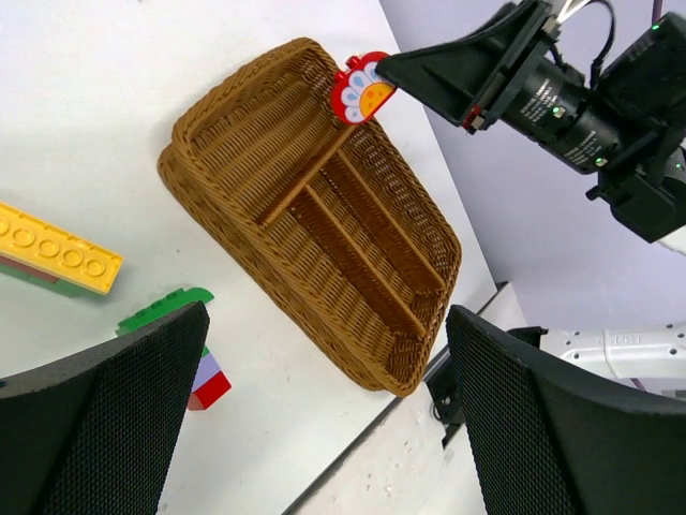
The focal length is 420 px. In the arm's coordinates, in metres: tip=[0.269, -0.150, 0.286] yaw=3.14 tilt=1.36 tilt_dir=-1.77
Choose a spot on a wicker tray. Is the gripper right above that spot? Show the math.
Wicker tray: at (358, 260)
Spot straight below the gripper: (105, 377)
Offset right in the image ≈ 0.238 m
Offset up in the image ≈ 0.158 m
Image right, in the arm's axes = (cos(yaw), sin(yaw)) = (cos(3.14), sin(3.14)) = (-1.000, 0.002)
Image up, in the arm's axes = (-sin(yaw), cos(yaw)) = (-0.002, -1.000)
Move = offset right · image right + offset up · image up = 0.238 · (-1.000, 0.002) + 0.158 · (-0.002, -1.000) = (-0.238, -0.158) m
Target = tip + move = (0.269, -0.150) + (-0.238, -0.158) = (0.031, -0.308) m
Length of the move = √((-0.238)² + (-0.158)²) = 0.286 m
Lined up (within 0.02 m)? 0.286 ≥ 0.02, so no
